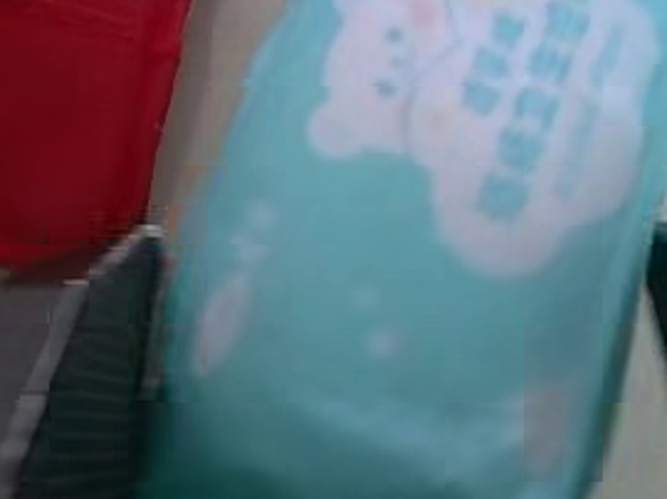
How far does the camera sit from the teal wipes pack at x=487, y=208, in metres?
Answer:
0.091
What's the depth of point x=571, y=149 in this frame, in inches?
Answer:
3.8
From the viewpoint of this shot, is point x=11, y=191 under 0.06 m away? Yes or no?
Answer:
No.
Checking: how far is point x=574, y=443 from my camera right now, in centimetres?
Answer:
8.5
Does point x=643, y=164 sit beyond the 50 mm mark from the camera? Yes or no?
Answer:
Yes.
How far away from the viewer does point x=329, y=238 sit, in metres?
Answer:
0.089
